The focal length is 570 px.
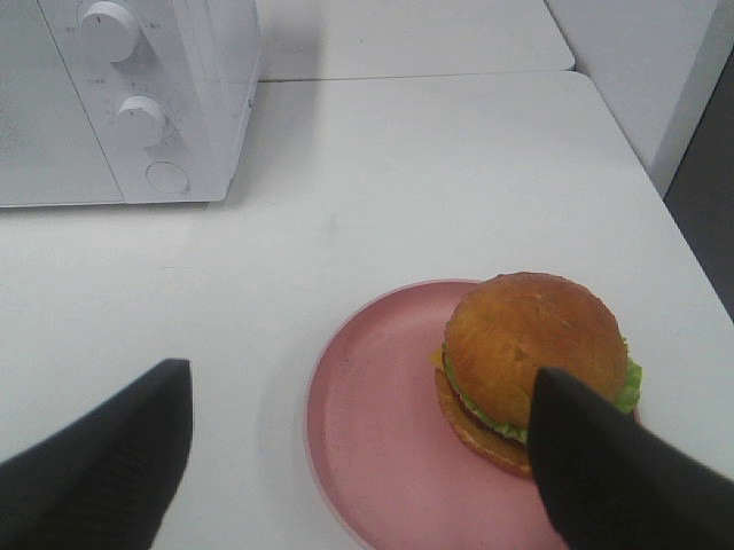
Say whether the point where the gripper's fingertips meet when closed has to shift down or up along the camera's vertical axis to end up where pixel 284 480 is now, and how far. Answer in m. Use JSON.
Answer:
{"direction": "down", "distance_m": 0.110}

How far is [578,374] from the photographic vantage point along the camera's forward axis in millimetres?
293

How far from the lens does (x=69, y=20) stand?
40.4 centimetres

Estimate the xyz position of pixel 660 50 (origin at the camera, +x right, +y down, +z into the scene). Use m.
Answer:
(0.274, -0.189, 0.541)

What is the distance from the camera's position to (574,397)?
0.105 meters

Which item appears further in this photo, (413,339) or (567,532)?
(413,339)

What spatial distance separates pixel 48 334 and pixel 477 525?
0.342m

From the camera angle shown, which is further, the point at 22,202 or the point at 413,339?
the point at 22,202

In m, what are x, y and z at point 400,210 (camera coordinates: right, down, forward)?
(0.031, -0.040, 0.527)

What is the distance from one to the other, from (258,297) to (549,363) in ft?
0.809

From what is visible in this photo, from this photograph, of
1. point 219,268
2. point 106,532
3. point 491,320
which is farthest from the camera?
point 219,268

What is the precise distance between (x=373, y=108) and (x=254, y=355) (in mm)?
340

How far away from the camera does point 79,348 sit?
43.4 cm

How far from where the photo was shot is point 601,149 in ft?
1.902

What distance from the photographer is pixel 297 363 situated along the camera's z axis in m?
0.415

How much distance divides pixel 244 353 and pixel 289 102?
1.121 ft

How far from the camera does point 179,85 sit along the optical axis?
443 mm

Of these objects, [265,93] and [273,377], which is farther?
[265,93]

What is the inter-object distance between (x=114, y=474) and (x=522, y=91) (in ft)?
2.140

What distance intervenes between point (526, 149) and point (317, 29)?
36.1cm

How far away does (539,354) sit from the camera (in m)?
0.296

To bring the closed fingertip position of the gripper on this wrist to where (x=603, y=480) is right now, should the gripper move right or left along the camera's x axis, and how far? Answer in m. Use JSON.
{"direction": "right", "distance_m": 0.038}

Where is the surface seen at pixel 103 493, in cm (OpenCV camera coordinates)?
(-3.5, 3.2, 7.8)

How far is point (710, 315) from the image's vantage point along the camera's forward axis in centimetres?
43.5

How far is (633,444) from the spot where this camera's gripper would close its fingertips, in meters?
0.051

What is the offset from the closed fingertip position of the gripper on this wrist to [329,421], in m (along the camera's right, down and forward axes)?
(-0.025, 0.080, 0.260)

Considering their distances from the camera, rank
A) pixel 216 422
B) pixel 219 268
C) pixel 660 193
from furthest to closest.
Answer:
pixel 660 193
pixel 219 268
pixel 216 422
